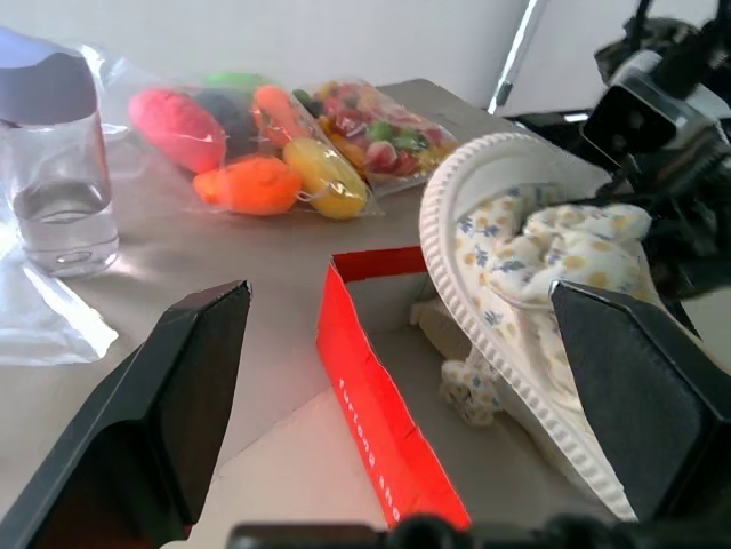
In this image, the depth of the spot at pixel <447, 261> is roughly 185 mm.
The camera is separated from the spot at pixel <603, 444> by 81 mm.
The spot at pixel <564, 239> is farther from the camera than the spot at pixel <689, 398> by 98 mm.
